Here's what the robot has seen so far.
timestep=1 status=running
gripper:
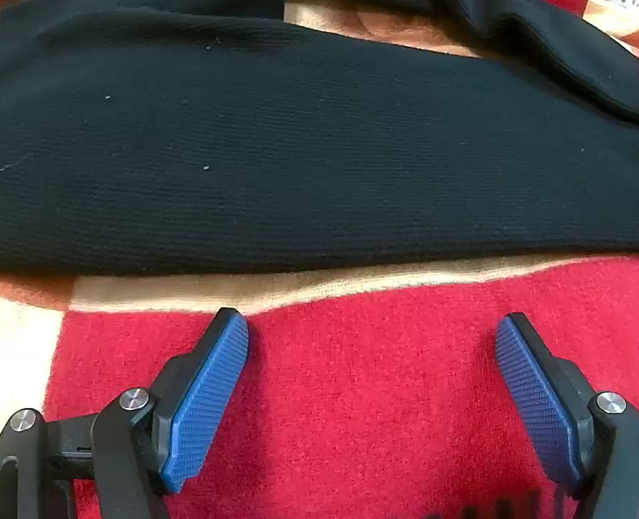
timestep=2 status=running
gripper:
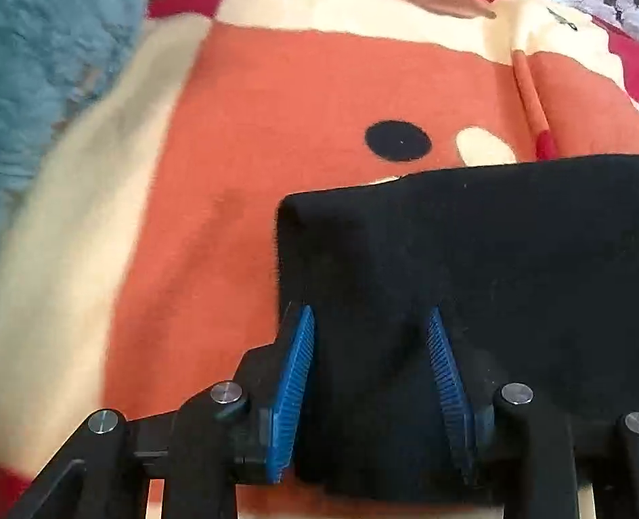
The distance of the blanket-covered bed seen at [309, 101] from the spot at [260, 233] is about 0.080 m.
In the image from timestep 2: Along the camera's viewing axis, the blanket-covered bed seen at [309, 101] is 0.204 m out.
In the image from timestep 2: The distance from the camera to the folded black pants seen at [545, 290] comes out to 0.136 m.
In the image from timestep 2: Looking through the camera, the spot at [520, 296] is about 0.136 m away.
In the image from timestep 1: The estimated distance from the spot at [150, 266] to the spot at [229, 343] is 0.033 m.
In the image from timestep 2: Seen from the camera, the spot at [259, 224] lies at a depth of 0.172 m.
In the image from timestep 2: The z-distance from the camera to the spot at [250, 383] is 0.089 m.
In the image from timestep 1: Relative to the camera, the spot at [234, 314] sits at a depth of 0.108 m.
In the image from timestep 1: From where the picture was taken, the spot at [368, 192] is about 0.124 m away.
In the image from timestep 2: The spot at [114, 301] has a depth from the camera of 0.149 m.
